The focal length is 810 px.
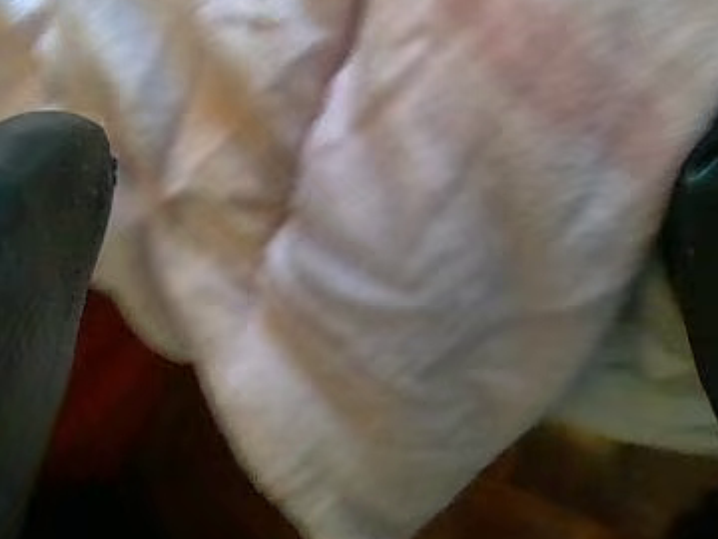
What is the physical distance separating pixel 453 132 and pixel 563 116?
0.012 m

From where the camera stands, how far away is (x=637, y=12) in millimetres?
73

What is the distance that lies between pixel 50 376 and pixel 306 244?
0.038m

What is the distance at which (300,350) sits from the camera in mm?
117

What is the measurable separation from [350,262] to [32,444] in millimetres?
42

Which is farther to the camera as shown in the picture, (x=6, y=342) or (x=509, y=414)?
(x=509, y=414)

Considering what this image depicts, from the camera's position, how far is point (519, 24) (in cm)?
7.8

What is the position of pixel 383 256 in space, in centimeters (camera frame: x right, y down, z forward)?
(0.3, -0.2, 9.6)

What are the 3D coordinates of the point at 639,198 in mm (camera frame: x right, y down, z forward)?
(29, -7, 82)

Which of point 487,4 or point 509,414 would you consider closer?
point 487,4

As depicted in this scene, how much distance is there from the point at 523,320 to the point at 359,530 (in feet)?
0.162

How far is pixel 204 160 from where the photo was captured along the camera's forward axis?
119mm

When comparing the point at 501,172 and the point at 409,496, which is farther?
the point at 409,496

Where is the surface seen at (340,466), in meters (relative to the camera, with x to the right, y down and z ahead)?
(-0.003, 0.029, 0.120)

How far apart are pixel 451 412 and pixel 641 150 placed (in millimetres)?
46

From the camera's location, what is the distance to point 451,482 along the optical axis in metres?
0.119

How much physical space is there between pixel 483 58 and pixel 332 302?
4.0 centimetres

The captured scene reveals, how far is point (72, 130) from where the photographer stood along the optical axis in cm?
9.1

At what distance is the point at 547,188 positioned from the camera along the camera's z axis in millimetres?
84

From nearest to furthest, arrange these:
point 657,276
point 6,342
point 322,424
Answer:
point 6,342 → point 657,276 → point 322,424

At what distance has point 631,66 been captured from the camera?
7.6cm

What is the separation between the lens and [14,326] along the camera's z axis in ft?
0.231

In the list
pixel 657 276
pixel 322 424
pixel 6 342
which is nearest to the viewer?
pixel 6 342
